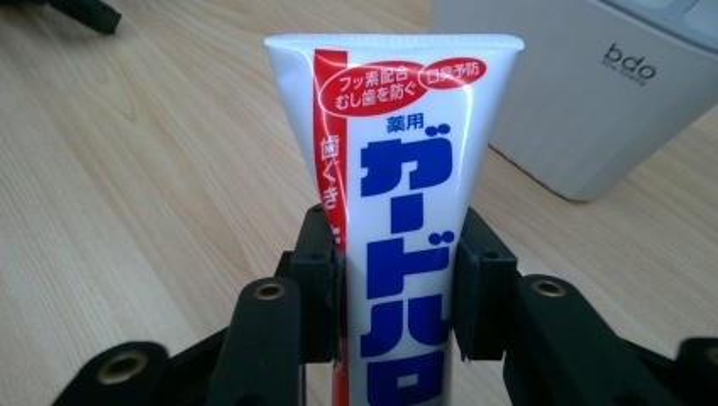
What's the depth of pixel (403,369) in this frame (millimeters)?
85 millimeters.

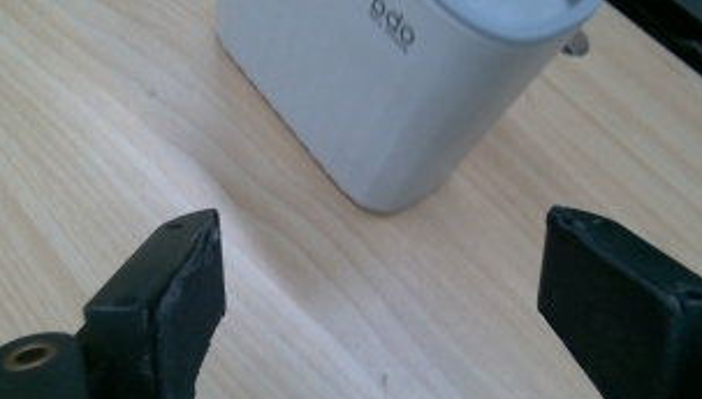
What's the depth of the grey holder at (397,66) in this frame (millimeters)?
173 millimeters.

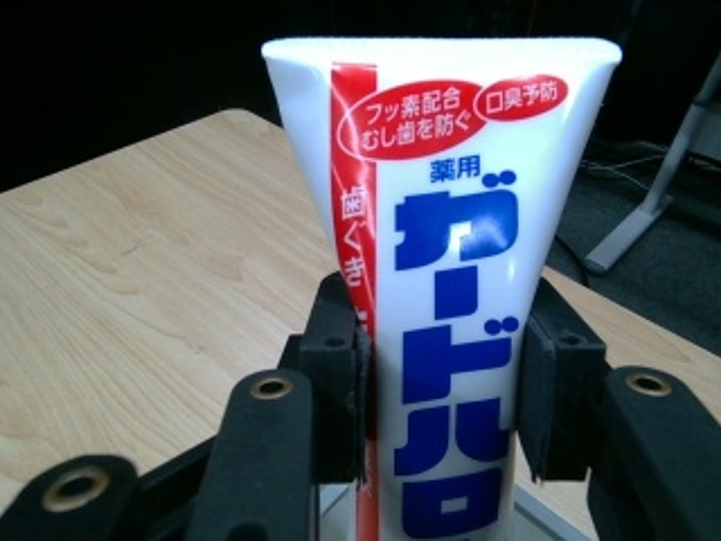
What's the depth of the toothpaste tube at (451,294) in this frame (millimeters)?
78 millimeters.

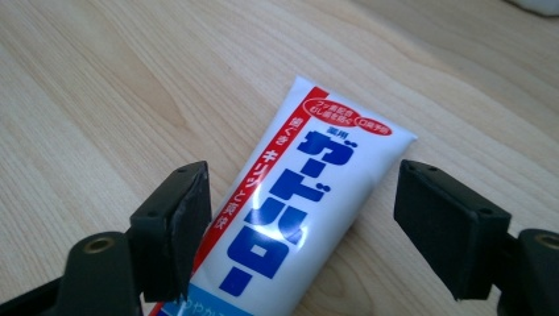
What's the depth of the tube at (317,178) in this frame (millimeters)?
107 millimeters.

